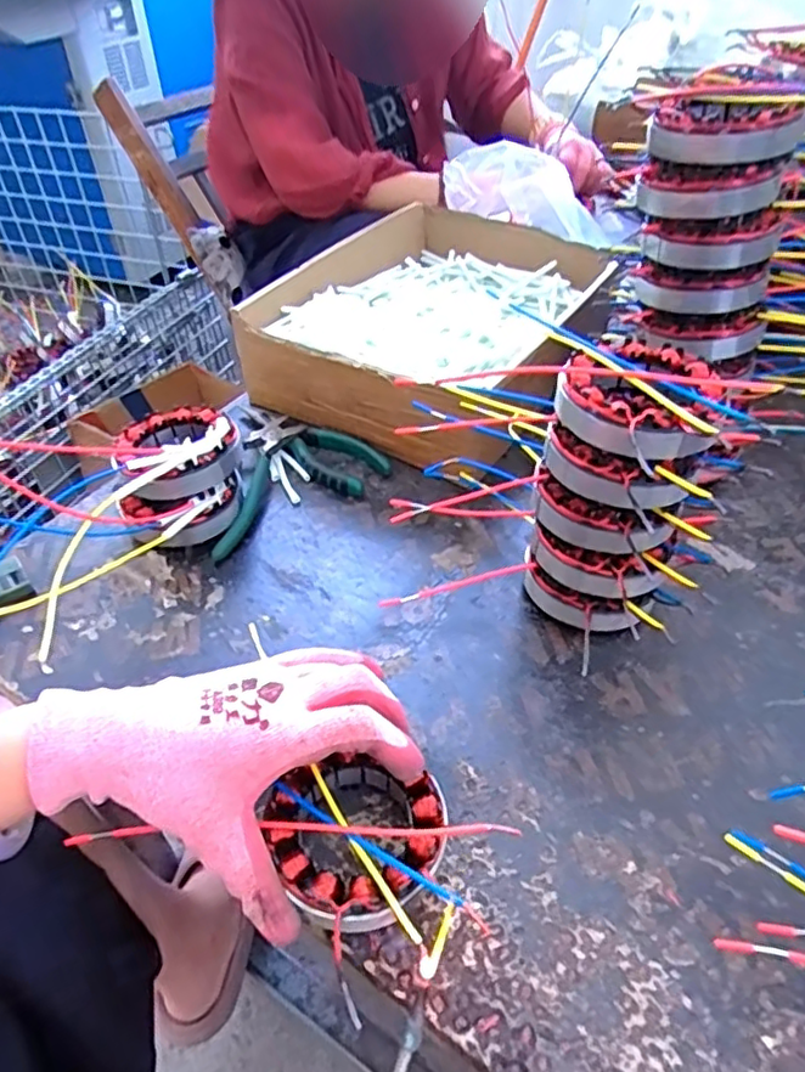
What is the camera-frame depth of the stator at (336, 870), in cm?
33.7
